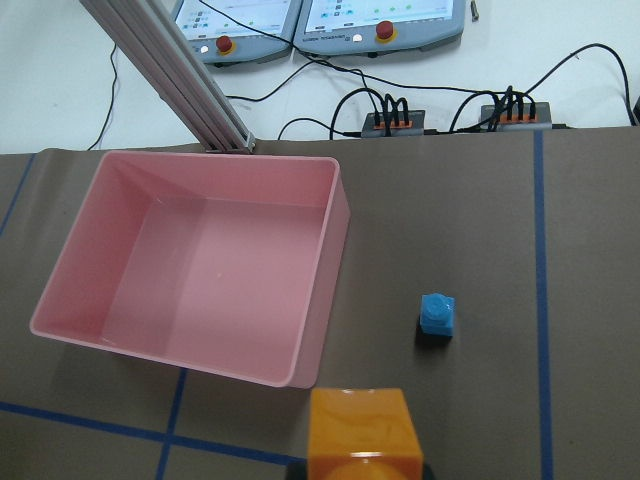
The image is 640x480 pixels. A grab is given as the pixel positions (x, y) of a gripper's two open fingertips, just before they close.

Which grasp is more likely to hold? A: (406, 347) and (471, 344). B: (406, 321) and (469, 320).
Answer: B

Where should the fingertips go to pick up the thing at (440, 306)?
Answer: [[411, 314], [464, 315]]

